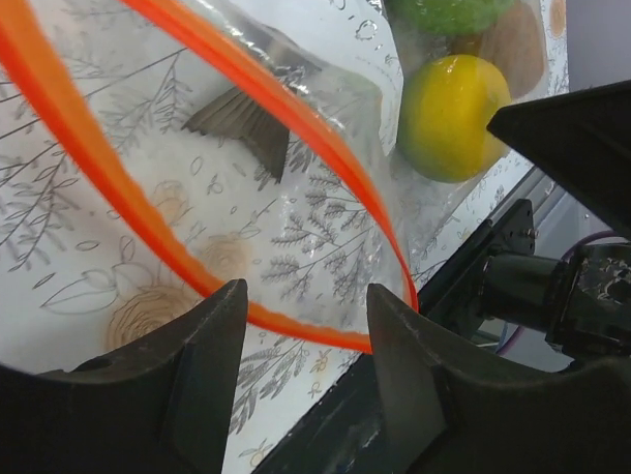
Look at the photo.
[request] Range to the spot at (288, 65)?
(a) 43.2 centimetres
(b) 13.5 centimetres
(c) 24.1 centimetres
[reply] b
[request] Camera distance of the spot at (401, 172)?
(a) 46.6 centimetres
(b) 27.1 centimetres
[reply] b
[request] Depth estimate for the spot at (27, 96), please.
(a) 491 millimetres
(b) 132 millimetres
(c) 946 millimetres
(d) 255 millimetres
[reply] b
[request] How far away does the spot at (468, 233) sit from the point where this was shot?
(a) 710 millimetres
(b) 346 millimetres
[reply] b
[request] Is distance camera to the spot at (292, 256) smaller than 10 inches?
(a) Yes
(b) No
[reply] a
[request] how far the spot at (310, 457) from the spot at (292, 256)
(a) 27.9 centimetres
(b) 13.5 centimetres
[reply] b
